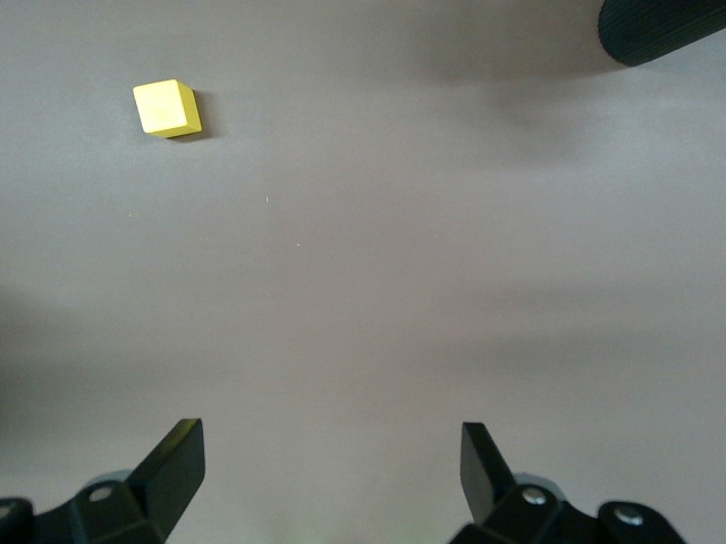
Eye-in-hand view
end-effector offset to the block at (165, 102): left by 20 cm, up by 21 cm, forward by 34 cm
